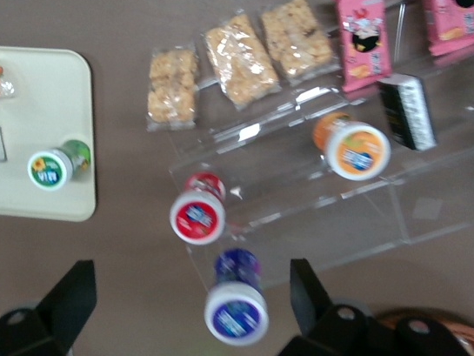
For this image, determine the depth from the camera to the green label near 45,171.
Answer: Looks like 44.0 cm.
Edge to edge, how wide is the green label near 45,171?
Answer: I'd put it at 4.1 cm.
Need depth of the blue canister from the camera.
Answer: 29.8 cm, roughly.
